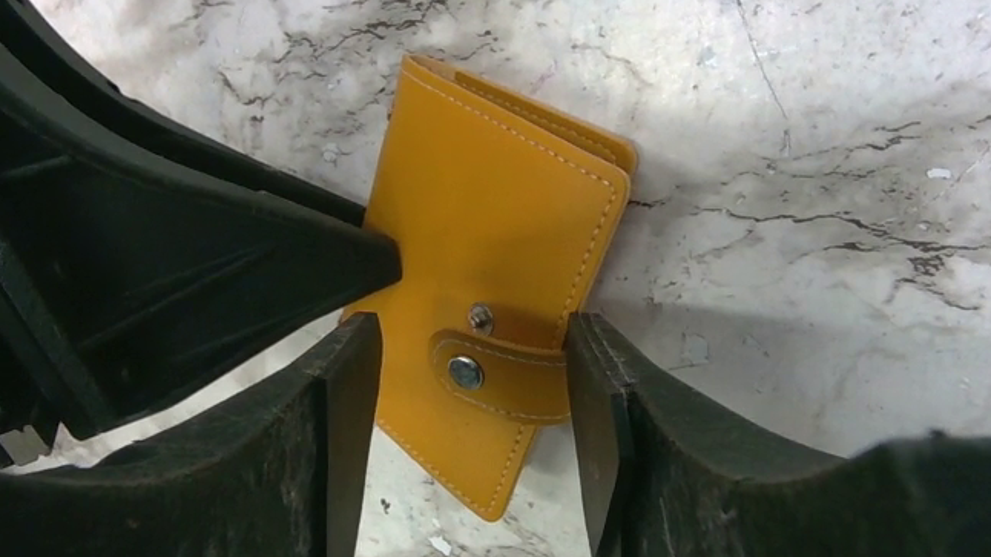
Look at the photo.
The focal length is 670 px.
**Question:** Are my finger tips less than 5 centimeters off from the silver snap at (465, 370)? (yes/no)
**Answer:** yes

